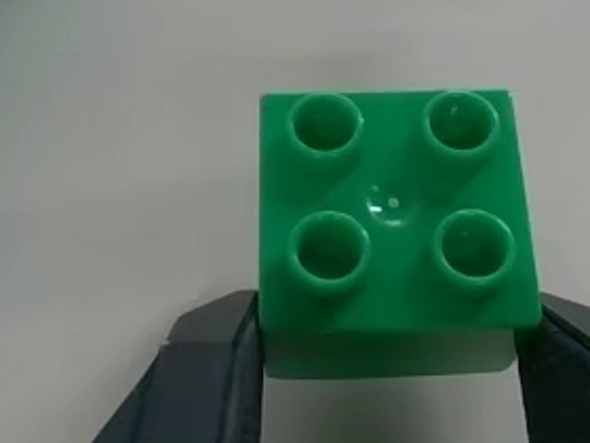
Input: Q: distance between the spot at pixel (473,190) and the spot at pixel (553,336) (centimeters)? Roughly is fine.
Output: around 2 centimeters
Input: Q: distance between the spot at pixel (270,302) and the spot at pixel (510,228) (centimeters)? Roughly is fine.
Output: around 3 centimeters
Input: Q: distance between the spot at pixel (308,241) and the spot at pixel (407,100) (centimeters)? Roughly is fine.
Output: around 2 centimeters
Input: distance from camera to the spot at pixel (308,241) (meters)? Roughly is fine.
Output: around 0.09 meters
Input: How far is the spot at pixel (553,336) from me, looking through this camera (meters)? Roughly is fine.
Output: around 0.09 meters
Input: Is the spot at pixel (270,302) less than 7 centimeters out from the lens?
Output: no
